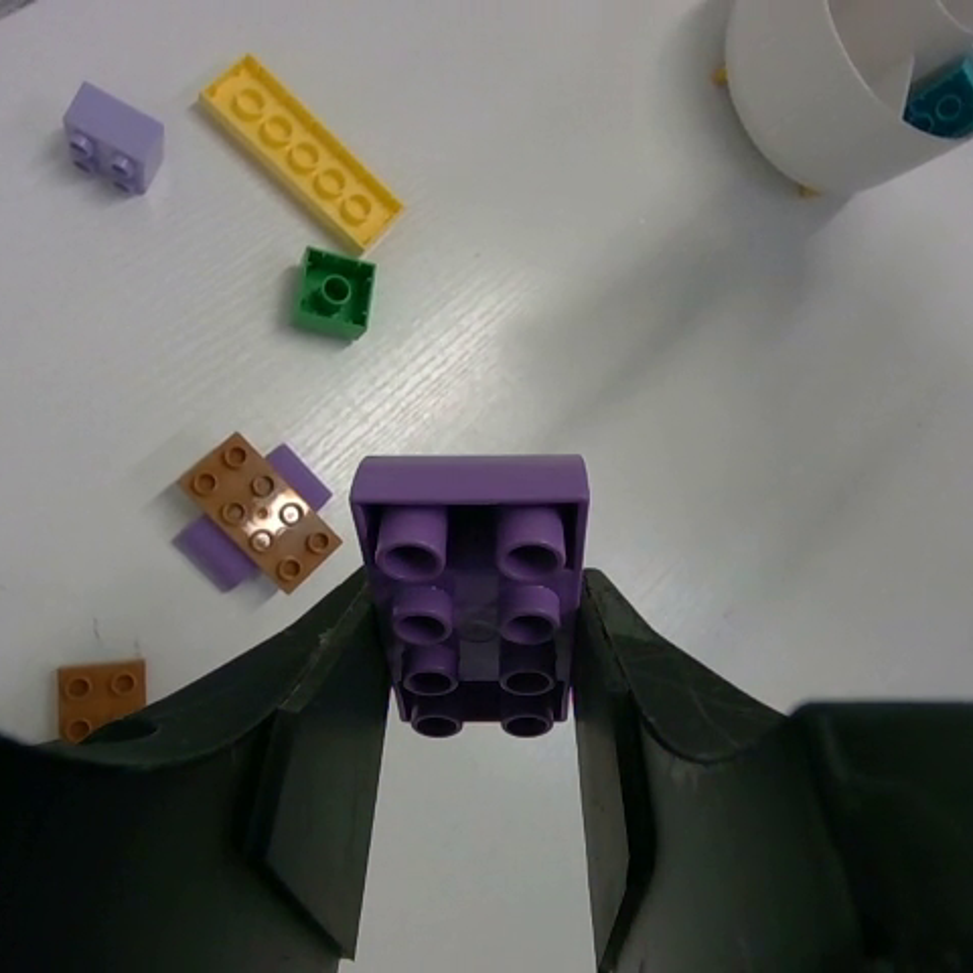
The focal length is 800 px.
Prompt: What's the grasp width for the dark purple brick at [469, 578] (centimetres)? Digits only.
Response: 3.1

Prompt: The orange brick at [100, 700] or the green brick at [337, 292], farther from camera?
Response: green brick

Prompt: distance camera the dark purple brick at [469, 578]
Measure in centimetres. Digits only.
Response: 11.5

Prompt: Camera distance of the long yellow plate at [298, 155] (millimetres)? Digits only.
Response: 361

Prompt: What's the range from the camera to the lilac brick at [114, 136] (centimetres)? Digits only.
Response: 30.6

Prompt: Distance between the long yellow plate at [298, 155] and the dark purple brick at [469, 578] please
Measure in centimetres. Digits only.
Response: 31.1

